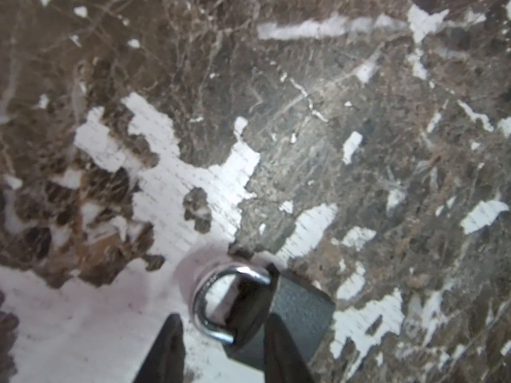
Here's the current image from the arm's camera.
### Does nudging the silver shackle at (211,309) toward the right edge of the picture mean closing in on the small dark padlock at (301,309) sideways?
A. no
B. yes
B. yes

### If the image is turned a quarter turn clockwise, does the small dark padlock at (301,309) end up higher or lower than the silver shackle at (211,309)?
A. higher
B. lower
B. lower

